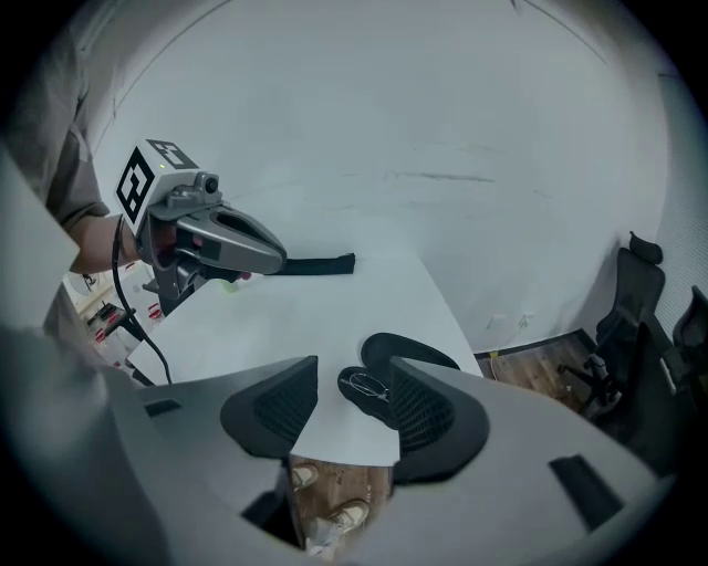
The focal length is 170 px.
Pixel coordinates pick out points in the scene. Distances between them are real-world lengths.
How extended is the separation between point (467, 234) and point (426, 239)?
0.169 meters

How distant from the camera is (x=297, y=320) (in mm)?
396

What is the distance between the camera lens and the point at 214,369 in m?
0.264

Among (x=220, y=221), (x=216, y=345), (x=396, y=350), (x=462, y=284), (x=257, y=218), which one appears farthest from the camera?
(x=462, y=284)

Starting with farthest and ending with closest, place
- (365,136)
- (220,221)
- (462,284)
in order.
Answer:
1. (462,284)
2. (365,136)
3. (220,221)

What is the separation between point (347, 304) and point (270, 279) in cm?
33.0

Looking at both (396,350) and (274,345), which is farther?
(274,345)

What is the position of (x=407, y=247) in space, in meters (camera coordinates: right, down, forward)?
(0.200, -0.125, 0.617)

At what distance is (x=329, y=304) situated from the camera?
442mm

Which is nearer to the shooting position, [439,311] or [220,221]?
[220,221]

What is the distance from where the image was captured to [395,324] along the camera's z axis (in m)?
0.362

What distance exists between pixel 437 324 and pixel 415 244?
1.168 feet

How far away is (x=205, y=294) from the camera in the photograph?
50.8 cm

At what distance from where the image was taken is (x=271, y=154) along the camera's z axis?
468 millimetres

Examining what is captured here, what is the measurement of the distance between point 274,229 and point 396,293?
1.711ft

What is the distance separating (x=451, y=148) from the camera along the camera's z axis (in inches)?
16.57

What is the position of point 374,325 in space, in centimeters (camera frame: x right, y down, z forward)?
(4.3, 10.3, 36.6)

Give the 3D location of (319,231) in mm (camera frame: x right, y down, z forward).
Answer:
(-137, -183, 611)

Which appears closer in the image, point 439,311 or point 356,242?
point 439,311

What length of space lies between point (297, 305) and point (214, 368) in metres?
0.254

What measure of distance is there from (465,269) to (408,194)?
39.9 centimetres

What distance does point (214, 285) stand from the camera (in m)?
0.561

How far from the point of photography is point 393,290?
47.4 cm
